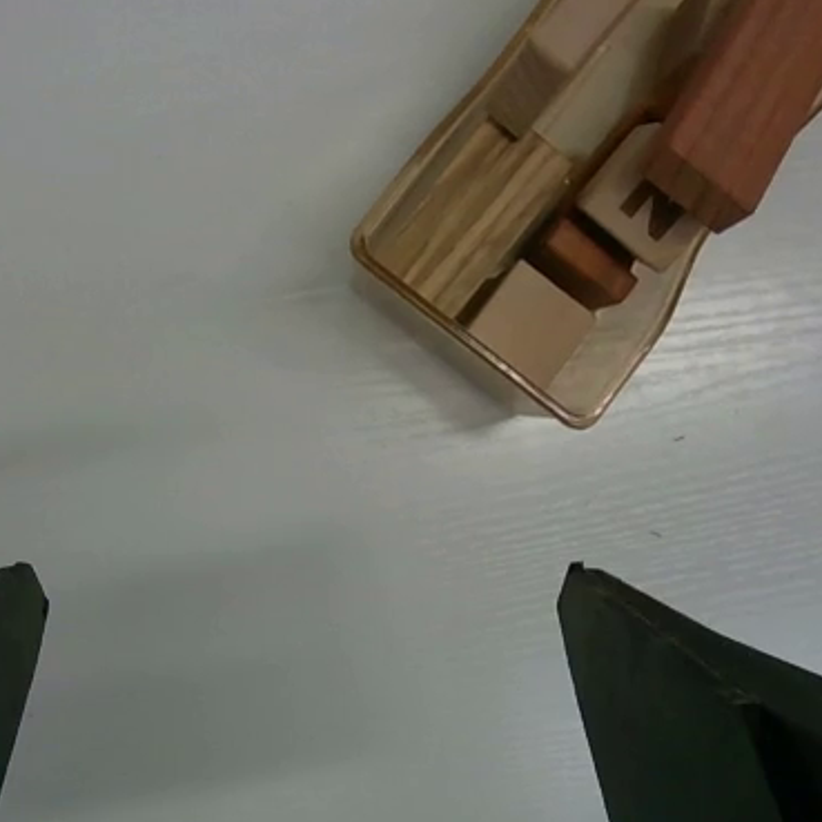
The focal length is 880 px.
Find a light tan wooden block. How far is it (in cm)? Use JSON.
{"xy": [651, 226], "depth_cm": 24.4}
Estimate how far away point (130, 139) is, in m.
0.28
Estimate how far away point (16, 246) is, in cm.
28.1
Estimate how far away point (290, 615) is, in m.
0.29
